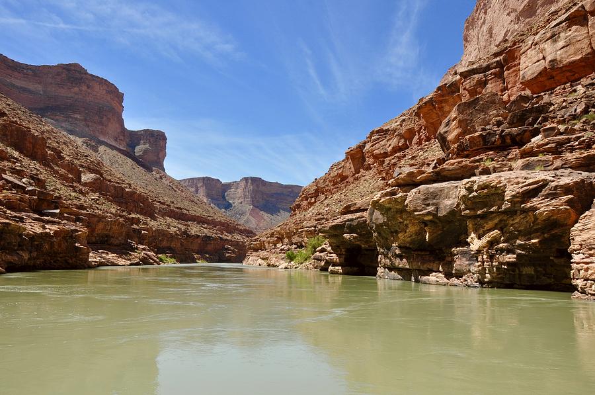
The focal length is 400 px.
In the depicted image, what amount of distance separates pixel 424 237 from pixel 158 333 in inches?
596

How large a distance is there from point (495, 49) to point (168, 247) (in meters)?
59.0

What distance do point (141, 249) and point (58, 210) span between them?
22304mm

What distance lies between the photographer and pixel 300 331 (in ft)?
23.3

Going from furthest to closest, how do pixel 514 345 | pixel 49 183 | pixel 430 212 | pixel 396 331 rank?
pixel 49 183, pixel 430 212, pixel 396 331, pixel 514 345

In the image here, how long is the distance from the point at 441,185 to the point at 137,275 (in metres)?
19.8

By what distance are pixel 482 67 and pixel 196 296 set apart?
33264 millimetres

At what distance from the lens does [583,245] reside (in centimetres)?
1055

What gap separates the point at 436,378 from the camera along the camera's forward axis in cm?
426

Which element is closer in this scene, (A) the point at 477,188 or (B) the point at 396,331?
(B) the point at 396,331

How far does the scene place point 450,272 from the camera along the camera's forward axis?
17.7m

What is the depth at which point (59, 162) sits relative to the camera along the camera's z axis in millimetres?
60250

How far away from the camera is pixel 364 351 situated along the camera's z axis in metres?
5.52

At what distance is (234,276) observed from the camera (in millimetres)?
27141

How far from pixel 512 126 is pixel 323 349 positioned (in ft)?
57.8

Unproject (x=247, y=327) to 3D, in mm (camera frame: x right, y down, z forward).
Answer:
(-919, 2397, 7367)

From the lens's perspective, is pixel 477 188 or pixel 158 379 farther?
pixel 477 188

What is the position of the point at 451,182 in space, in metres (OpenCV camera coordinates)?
(6.64, -0.63, 17.22)

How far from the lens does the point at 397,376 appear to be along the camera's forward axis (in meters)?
4.34

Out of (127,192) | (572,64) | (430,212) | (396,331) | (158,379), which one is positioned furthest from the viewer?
(127,192)

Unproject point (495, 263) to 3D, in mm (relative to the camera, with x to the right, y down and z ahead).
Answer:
(7228, 2413, 14609)

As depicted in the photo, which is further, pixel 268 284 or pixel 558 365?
pixel 268 284

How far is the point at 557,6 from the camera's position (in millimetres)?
29922
